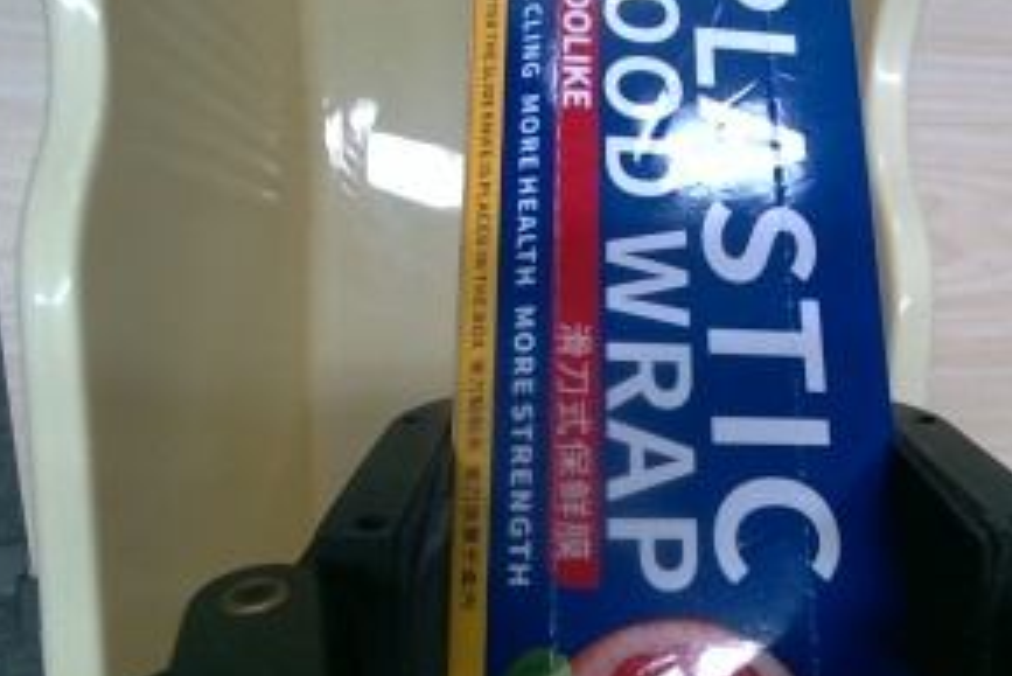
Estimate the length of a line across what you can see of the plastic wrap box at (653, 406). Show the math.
Actual size ~ 4.7 cm
Edge pixels: (495, 406), (891, 406)
Size in pixels = 891 - 495 = 396 px
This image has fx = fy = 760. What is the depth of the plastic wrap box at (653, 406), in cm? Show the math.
Distance from the camera = focal length * actual size / size in pixels = 760 * 4.7 / 396 = 9.0 cm
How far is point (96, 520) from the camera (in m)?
0.14
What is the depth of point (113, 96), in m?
0.14
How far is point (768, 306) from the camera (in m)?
0.09
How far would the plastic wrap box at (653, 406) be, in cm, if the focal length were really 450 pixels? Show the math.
Distance from the camera = focal length * actual size / size in pixels = 450 * 4.7 / 396 = 5.3 cm
